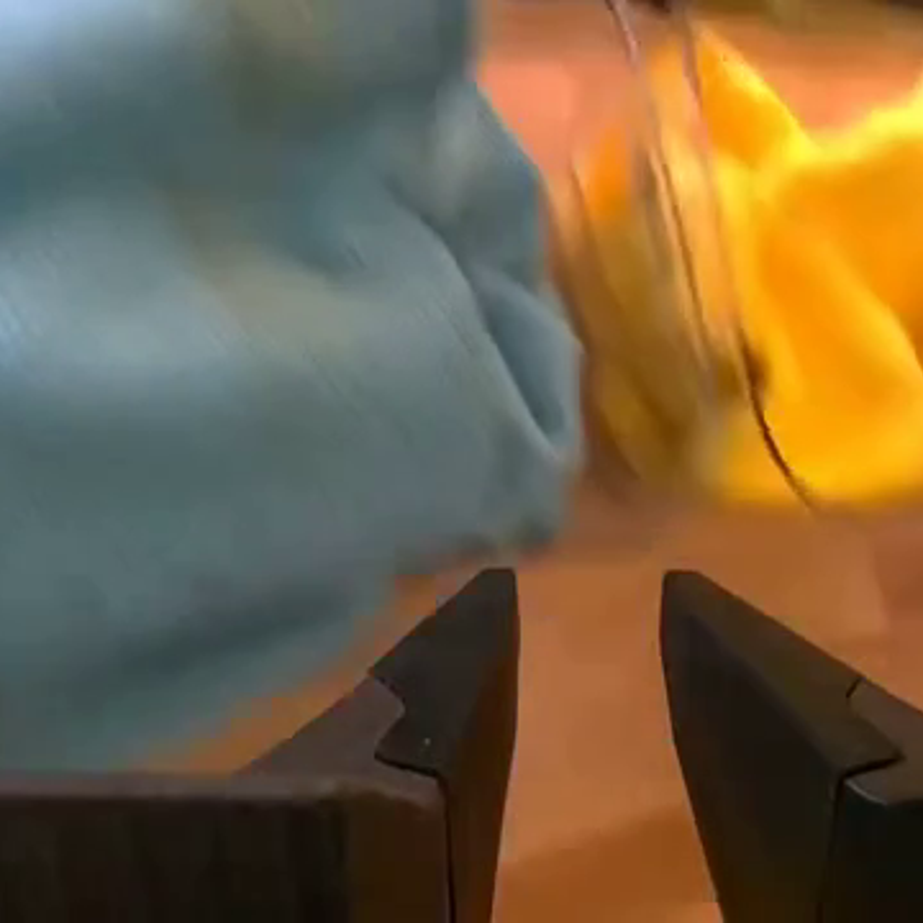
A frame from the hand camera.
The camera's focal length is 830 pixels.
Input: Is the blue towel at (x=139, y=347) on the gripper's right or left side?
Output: Looks like left.
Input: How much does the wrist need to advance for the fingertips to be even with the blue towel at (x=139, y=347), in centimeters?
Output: Estimated 5.2 centimeters.
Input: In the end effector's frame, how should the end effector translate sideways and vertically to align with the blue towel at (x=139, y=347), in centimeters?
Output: The gripper should go 8.0 centimeters to the left and 2.5 centimeters up.
